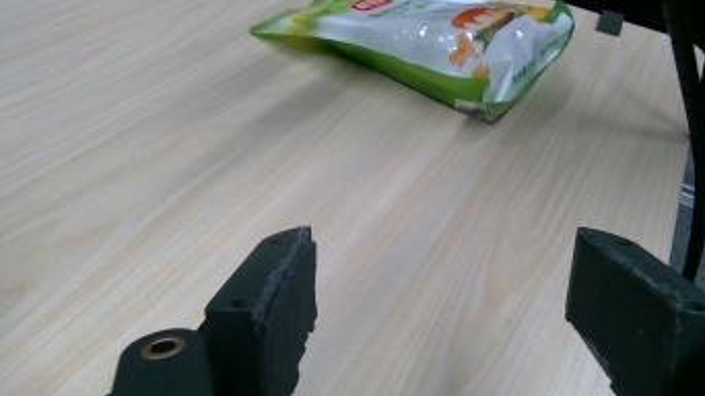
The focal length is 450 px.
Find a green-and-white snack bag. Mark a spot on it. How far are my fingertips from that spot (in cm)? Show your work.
Where the fingertips would meet: pixel (442, 260), depth ≈ 11.4 cm
Green-and-white snack bag: pixel (431, 31), depth ≈ 27.9 cm
Ahead = object depth - fingertip depth = 27.9 - 11.4 = 16.5 cm
Right of the fingertips ≈ 0.8 cm
Down from the fingertips ≈ -13.2 cm
Straight-line distance = √(ahead² + right² + down²) = √(16.5² + 0.8² + (-13.2)²) = 21.1 cm
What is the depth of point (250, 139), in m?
0.254
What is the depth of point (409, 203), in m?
0.233
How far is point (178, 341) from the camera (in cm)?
6.8
